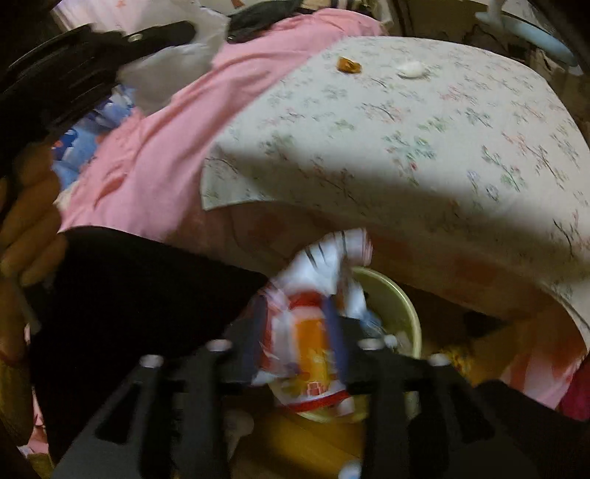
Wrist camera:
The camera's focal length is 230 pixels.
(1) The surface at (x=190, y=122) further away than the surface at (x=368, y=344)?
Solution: yes
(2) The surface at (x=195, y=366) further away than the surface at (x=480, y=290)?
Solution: no
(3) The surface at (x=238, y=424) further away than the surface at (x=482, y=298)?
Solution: yes
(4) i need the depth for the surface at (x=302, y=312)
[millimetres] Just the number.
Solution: 106
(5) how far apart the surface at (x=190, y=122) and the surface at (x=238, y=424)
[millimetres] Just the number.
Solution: 690
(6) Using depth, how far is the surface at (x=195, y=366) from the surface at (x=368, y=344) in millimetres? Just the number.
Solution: 63
